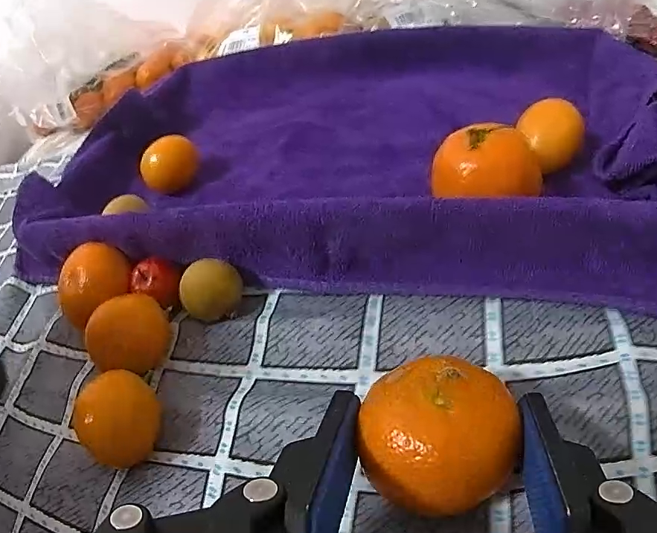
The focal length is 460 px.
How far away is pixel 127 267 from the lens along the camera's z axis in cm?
19.0

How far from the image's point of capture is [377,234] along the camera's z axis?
0.153 metres

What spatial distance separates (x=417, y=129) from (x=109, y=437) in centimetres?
20.7

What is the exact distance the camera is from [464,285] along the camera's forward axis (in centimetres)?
15.3

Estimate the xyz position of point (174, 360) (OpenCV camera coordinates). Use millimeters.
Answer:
(-62, 36, 173)

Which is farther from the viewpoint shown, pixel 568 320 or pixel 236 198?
pixel 236 198

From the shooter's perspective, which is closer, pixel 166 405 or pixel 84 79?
pixel 166 405

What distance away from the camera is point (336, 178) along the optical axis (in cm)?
22.5

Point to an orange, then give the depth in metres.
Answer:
[437, 433], 0.094 metres

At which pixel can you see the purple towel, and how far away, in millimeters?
[356,132], 254 millimeters

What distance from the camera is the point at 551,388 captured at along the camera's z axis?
12.2 centimetres

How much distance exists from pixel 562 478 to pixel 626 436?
1.93 inches

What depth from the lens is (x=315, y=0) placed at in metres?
0.362

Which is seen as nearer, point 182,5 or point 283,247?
point 283,247

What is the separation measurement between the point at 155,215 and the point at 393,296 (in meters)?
0.104

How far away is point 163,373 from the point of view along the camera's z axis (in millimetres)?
169

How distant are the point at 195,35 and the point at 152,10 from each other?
0.117 metres

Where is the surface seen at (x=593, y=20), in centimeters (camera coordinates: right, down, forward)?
(17.5, -18.1, 25.2)

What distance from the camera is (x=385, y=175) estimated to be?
21.5 cm
